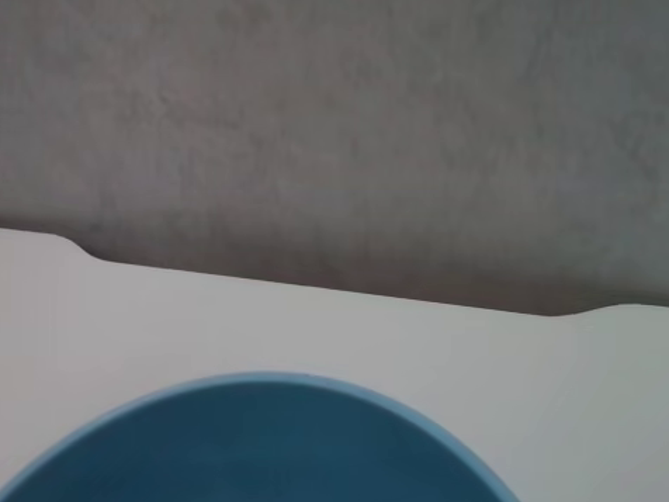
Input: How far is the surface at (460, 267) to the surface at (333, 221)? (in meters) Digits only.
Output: 0.089
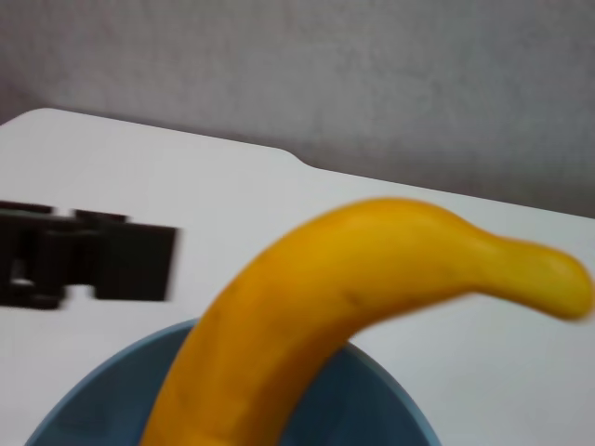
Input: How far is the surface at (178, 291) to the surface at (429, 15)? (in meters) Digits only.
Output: 0.304
